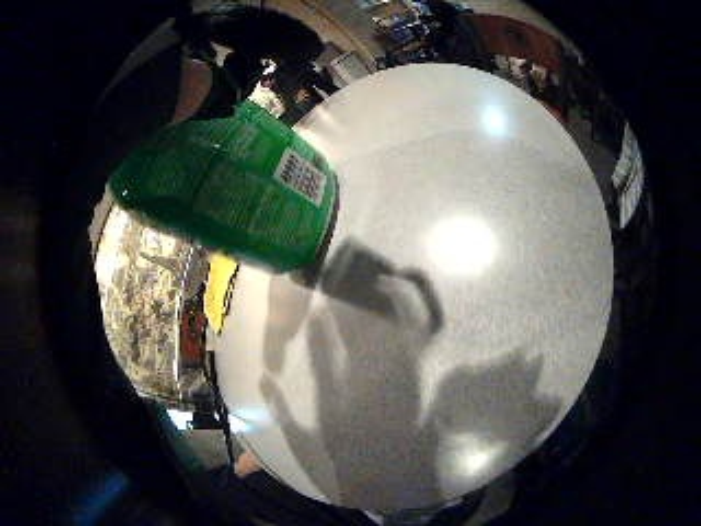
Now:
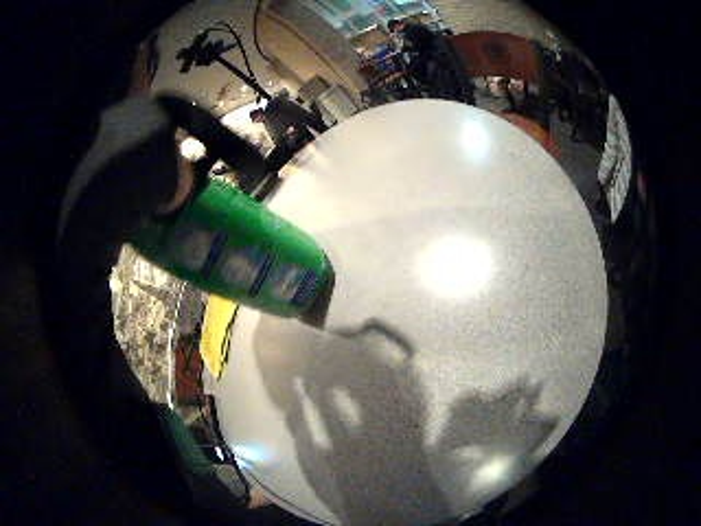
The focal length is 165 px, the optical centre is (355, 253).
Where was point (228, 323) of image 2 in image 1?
[231, 276]
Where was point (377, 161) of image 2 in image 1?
[391, 118]
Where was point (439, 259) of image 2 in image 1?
[447, 216]
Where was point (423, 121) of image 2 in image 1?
[443, 85]
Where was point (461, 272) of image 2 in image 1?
[469, 231]
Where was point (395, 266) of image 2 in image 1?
[400, 220]
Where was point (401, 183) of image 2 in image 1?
[415, 139]
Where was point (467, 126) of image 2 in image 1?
[488, 94]
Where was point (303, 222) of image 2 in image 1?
hidden
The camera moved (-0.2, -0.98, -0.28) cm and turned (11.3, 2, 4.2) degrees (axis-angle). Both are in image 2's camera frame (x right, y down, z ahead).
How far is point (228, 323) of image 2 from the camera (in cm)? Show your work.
Match in image 1: (231, 276)
Lens distortion: too large to triangulate
Depth: about 20.9 cm
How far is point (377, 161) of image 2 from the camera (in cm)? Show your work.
Match in image 1: (391, 118)
Lens distortion: too large to triangulate
Depth: about 16.5 cm
